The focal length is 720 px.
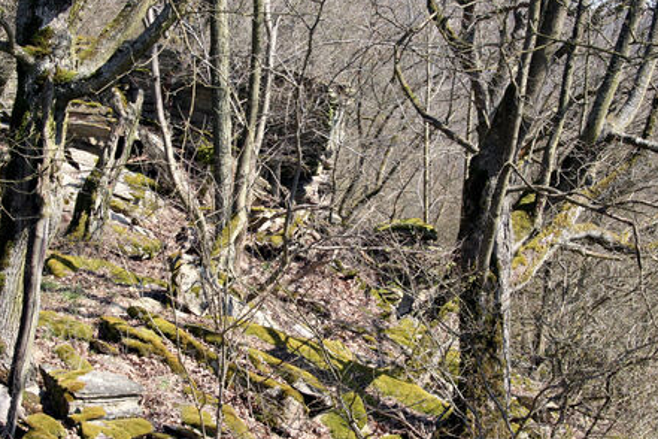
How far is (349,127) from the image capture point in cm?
1871

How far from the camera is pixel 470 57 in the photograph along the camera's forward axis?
9.41 metres

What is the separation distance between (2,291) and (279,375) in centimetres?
337

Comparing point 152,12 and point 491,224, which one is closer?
point 491,224

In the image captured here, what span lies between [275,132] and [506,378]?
8.71 metres

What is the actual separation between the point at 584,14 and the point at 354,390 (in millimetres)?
5754

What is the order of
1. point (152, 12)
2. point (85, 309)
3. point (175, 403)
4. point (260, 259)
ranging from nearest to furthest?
point (175, 403), point (85, 309), point (152, 12), point (260, 259)

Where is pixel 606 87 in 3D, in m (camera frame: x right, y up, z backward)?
(3.57, 1.70, -9.41)

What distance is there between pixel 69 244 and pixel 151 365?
452cm

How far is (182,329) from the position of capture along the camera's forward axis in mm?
8774

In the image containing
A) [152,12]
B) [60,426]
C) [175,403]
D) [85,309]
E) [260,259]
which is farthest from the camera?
[260,259]

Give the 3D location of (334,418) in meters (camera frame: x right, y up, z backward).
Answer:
(0.07, -2.39, -8.60)

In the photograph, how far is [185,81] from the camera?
14.0 m

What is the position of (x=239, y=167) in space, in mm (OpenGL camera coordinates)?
(-1487, 853, -11869)

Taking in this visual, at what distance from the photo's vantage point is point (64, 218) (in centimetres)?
1264

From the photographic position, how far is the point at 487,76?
10081 millimetres

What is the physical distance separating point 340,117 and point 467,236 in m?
7.14

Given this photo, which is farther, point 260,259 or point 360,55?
point 260,259

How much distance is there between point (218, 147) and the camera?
1189 cm

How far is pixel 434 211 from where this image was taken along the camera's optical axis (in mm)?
24501

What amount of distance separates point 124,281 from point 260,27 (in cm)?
471

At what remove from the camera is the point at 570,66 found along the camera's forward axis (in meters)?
8.85

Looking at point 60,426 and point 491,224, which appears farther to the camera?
point 491,224
